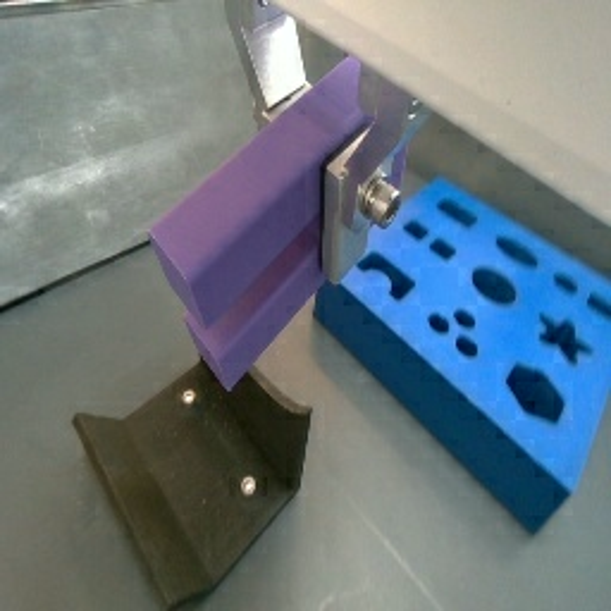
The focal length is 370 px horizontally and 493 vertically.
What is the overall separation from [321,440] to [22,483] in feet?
0.704

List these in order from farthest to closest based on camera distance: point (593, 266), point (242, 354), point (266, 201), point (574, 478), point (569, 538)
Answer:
1. point (593, 266)
2. point (569, 538)
3. point (574, 478)
4. point (242, 354)
5. point (266, 201)

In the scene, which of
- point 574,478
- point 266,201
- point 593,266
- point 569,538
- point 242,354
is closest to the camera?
point 266,201

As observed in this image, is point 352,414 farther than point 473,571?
Yes

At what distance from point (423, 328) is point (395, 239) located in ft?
0.322

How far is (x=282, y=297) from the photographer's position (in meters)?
0.150

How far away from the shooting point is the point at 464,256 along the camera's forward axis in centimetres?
38.0

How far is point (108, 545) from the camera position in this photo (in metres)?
0.240

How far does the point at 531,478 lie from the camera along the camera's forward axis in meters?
0.258

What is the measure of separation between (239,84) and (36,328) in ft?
1.096

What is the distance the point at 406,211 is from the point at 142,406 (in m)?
0.311

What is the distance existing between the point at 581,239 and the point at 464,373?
298 mm

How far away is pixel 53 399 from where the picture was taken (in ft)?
0.971

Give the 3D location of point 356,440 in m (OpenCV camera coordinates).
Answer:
(0.048, 0.083, 0.304)

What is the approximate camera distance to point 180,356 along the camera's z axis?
334mm

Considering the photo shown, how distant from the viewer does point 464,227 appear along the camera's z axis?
0.414 meters

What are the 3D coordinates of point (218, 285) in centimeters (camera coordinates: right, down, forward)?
(-2.5, -0.5, 11.6)

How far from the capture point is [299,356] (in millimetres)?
348

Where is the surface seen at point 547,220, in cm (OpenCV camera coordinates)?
(32.4, -8.3, 47.9)

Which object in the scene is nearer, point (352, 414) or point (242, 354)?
point (242, 354)

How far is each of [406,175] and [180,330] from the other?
40.2cm

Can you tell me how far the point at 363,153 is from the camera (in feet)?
0.403

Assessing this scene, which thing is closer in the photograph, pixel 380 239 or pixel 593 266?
pixel 380 239
